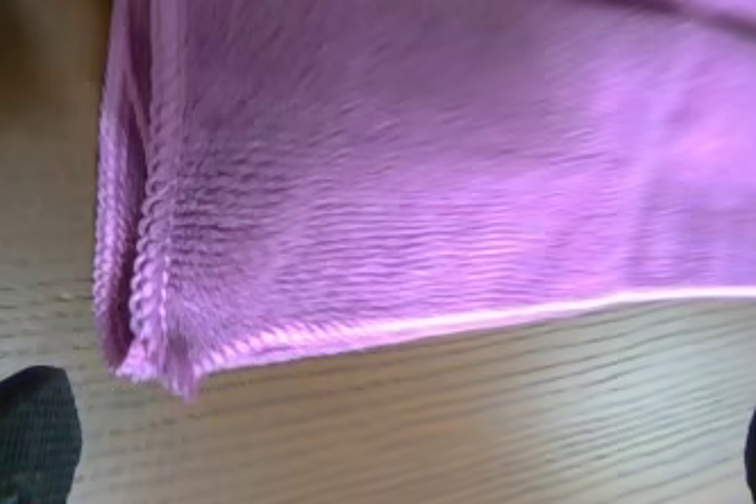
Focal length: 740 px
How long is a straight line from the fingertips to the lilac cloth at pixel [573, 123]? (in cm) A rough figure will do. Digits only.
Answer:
9
